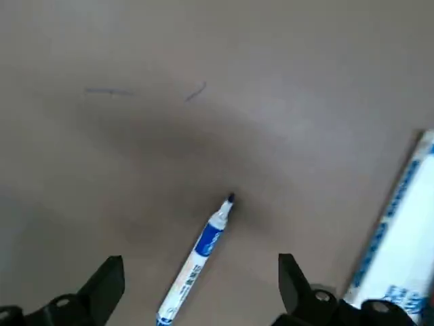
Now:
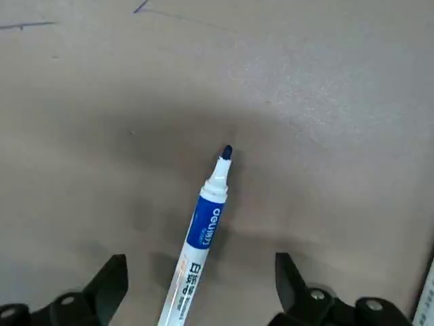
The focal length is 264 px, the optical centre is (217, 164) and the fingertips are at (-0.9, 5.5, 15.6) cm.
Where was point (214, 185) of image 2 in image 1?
[218, 217]
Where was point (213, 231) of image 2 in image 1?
[214, 246]
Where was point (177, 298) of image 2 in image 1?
[180, 287]
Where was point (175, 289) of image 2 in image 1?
[179, 281]
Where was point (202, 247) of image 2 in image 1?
[204, 255]
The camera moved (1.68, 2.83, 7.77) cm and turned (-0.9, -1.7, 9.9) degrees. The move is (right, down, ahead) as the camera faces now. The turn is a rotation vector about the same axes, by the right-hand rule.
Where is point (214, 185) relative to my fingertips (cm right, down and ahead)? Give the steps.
Match in image 1: (218, 217)
Lens distortion: small
Without the rotation = (218, 217) rotated by (0.9, 1.7, -9.9) degrees = (235, 211)
Shift in y = 211 − 185 = 26 px
Pixels from centre = 211 − 164 = 47 px
Depth = (focal length × move down − pixels from centre × move ahead) ÷ shift = (264 × 2.83 − 47 × 7.77) ÷ 26 = (747.12 − 365.19) ÷ 26 = 381.93 ÷ 26 = 14.7 cm
Right of the camera = (x − centre x) × depth ÷ focal length = (214 − 217) × 14.7 ÷ 264 = -0.2 cm
Down from the camera = (y − centre y) × depth ÷ focal length = (185 − 164) × 14.7 ÷ 264 = 1.2 cm
Offset = (right, down, depth) − fingertips = (-0.2, 1.2, 14.7) − (-0.9, 5.5, 15.6) = (0.7, -4.3, -0.9) cm
Between the fingers? no
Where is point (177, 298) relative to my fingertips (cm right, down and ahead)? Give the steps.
Match in image 1: (180, 287)
Lens distortion: small
Without the rotation = (180, 287) rotated by (0.9, 1.7, -9.9) degrees = (209, 286)
Shift in x = 209 − 177 = 32 px
Pixels from centre = 209 − 217 = -8 px
Depth = (focal length × move right − pixels from centre × move ahead) ÷ shift = (264 × 1.68 − (-8) × 7.77) ÷ 32 = (443.52 − (-62.16)) ÷ 32 = 505.68 ÷ 32 = 15.8 cm
Right of the camera = (x − centre x) × depth ÷ focal length = (177 − 217) × 15.8 ÷ 264 = -2.4 cm
Down from the camera = (y − centre y) × depth ÷ focal length = (298 − 164) × 15.8 ÷ 264 = 8.0 cm
Offset = (right, down, depth) − fingertips = (-2.4, 8.0, 15.8) − (-0.9, 5.5, 15.6) = (-1.5, 2.5, 0.2) cm
Between the fingers? no
